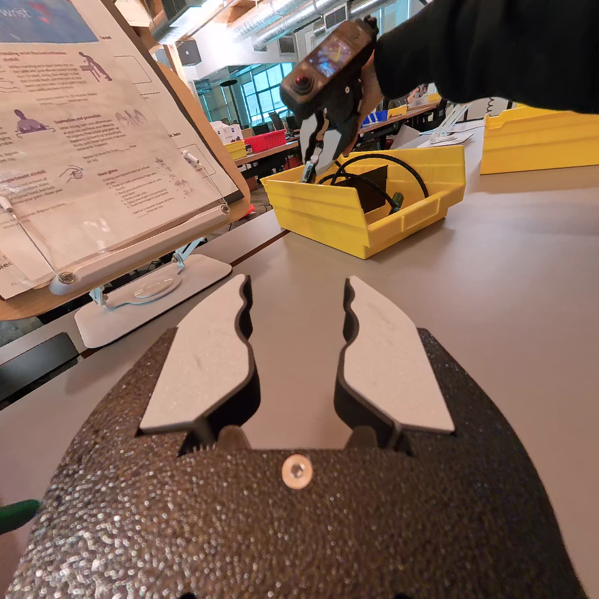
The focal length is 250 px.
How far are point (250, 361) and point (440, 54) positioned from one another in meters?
0.38

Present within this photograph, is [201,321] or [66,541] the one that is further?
[201,321]

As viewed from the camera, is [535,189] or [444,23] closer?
[444,23]

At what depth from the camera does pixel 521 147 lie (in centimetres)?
51.6

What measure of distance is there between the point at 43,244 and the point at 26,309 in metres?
0.06

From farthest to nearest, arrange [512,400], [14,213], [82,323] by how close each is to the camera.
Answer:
1. [82,323]
2. [14,213]
3. [512,400]

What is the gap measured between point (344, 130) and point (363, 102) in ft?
0.13

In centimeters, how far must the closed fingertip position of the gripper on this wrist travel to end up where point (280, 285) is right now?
21.5

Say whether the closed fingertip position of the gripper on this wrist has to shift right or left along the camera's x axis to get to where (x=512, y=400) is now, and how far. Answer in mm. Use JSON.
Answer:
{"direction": "right", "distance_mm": 143}

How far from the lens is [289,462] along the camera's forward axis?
0.05 meters

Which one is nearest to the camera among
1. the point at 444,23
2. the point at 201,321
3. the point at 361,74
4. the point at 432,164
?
the point at 201,321

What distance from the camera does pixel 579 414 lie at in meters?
0.15

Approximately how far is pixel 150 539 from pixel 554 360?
0.838 feet

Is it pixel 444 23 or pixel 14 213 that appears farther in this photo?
pixel 444 23

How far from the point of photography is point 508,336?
0.21m

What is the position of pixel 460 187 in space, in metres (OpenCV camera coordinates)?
(0.242, -0.169, 0.377)

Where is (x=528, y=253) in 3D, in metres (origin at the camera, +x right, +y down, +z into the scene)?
(0.270, -0.055, 0.297)

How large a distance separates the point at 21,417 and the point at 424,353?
1.216ft

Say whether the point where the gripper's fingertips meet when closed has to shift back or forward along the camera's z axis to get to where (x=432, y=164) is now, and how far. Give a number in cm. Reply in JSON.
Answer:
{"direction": "forward", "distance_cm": 26.7}

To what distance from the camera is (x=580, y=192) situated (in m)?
0.40

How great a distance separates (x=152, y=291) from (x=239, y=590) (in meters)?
0.43

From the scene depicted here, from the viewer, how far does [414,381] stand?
0.234ft

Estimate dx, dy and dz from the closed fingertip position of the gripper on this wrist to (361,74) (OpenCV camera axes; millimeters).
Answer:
(78, -272, 172)

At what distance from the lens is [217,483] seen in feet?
0.16

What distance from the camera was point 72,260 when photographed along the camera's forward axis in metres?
0.24

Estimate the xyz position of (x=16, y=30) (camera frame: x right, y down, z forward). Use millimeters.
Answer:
(-290, -276, 258)

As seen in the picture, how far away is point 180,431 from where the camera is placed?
0.197 ft
